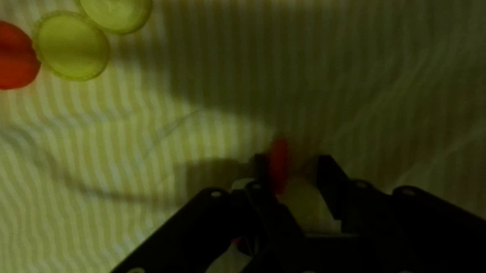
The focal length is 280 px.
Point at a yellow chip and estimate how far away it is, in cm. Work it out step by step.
Pixel: (71, 46)
Endpoints: (51, 71), (89, 23)
Size in pixels = √((89 − 51)² + (71 − 23)²) = 61 px
Actual size ≈ 3.1 cm
Distance from the camera = focal length × actual size / size in pixels = 280 × 3.1 / 61 = 14.2 cm
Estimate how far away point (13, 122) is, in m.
0.145
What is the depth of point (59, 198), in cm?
16.6
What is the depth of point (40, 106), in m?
0.143
